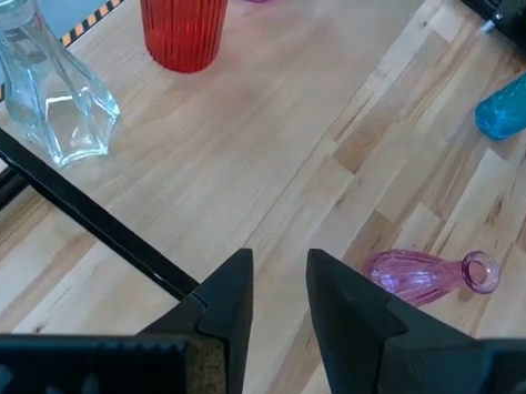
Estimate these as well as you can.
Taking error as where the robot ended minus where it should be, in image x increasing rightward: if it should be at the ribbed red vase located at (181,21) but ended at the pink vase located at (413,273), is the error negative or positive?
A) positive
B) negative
A
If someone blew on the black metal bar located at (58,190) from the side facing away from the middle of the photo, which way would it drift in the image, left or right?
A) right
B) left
A
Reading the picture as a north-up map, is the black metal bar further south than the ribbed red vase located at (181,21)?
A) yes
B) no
A
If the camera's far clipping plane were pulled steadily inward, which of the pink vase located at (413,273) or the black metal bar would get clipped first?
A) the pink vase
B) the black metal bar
A
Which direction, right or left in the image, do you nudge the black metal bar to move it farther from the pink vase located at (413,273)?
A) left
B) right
A
